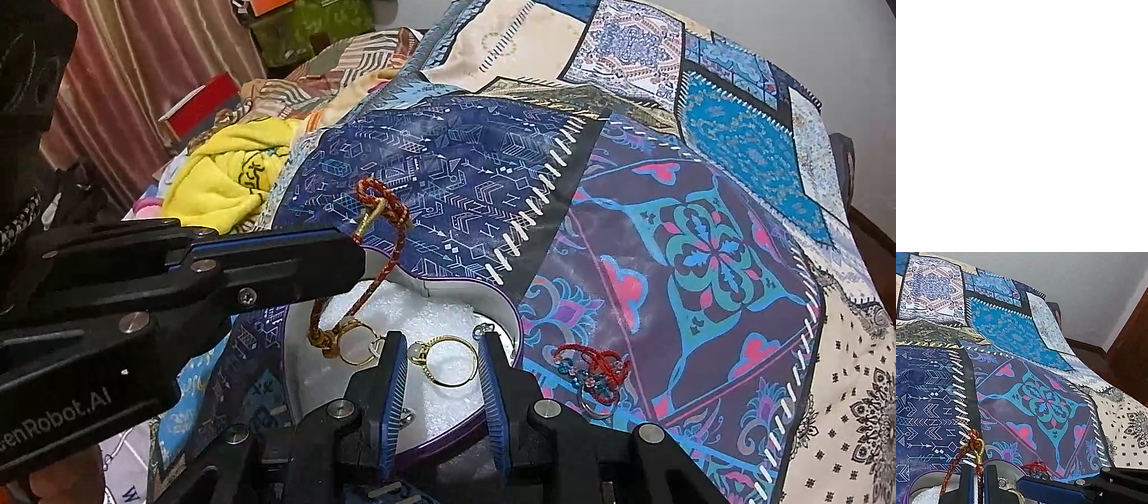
Question: i need the depth for the surface at (974, 321)
Give it in millimetres. Just the number.
Answer: 558

Question: Could you estimate how much farther the surface at (1121, 344) is from the camera than the white dish seen at (921, 499) (millimetres)? Just the number.
Answer: 1998

Question: Checking: how far is the surface at (1132, 266) from my camera right now (millimetres)? Just the number.
Answer: 1748

Question: Taking 100mm as the threshold, is the surface at (913, 342) beyond it from the camera? (yes/no)
Answer: Yes

Question: Range to the surface at (1072, 481) (millimetres)? Just the number.
Answer: 247

Question: Quick one: depth of the surface at (971, 340) (millimetres)? Just the number.
Answer: 368

Question: What's the 3D distance the white dish seen at (921, 499) to the surface at (1121, 344) (millimetres)? Just the number.
Answer: 2302

